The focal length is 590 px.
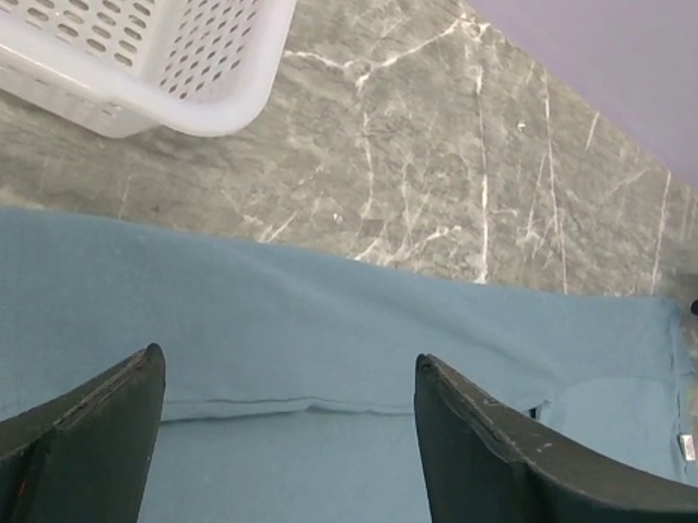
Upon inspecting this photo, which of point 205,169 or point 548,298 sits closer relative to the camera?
point 205,169

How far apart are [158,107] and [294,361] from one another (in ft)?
0.588

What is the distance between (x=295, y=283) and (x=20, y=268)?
0.515 ft

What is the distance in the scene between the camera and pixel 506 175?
539 millimetres

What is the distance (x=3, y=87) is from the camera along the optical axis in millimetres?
282

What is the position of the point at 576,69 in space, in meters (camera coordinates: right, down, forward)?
(0.232, -0.195, 0.626)

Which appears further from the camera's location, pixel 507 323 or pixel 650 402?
pixel 650 402

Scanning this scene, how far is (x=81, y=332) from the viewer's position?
0.939ft

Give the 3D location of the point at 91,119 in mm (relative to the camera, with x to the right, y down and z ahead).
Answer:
(-129, -71, 290)

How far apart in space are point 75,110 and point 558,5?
456 millimetres

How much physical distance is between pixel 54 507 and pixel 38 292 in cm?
22.3

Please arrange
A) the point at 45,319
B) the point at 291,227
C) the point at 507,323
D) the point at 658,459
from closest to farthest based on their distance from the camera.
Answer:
the point at 45,319
the point at 291,227
the point at 507,323
the point at 658,459

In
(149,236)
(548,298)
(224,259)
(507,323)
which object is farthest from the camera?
(548,298)

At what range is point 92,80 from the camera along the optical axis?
0.705 ft

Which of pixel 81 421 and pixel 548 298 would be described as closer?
pixel 81 421

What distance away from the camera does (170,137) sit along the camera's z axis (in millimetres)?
346

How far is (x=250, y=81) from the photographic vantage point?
260mm

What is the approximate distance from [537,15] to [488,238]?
0.762 ft

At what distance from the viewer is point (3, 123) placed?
29.1 cm

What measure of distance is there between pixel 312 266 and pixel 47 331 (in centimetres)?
16.4

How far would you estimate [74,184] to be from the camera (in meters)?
0.305

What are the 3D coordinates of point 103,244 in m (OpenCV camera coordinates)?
(-0.129, -0.009, 0.301)

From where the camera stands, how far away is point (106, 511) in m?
0.105
